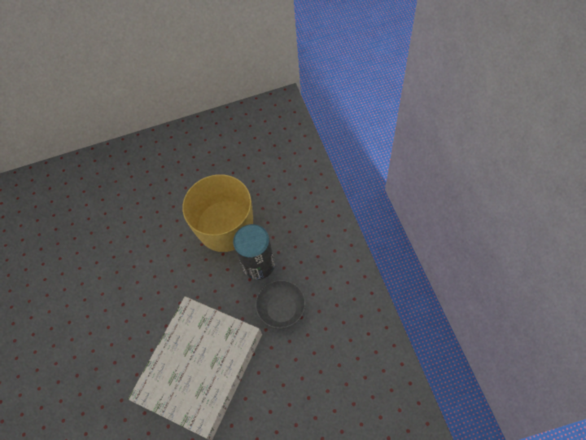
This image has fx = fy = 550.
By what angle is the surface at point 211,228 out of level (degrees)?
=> Roughly 0 deg
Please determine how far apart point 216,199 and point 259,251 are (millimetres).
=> Roughly 225 millimetres
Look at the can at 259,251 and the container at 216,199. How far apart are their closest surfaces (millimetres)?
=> Roughly 15 millimetres
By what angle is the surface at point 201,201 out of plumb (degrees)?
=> Roughly 6 deg
